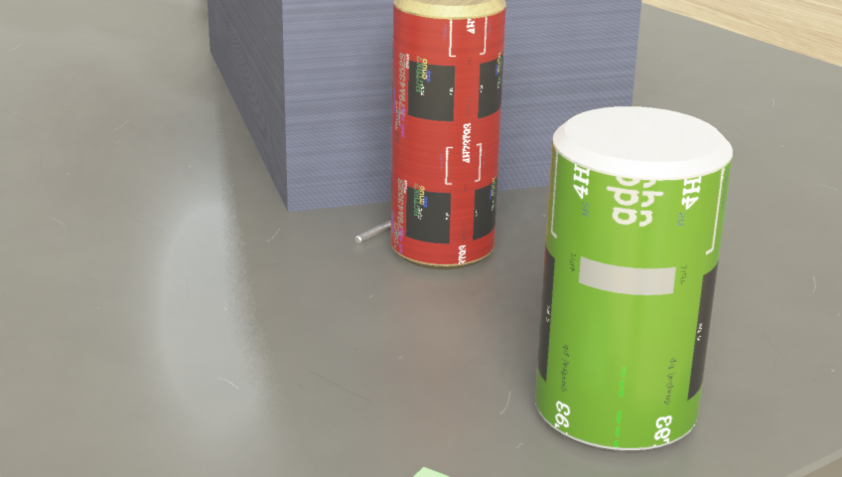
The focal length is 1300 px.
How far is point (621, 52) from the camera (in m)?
0.722
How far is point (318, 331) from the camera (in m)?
0.587
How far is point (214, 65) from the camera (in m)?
0.935
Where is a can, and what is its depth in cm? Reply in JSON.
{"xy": [446, 129], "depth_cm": 61.0}
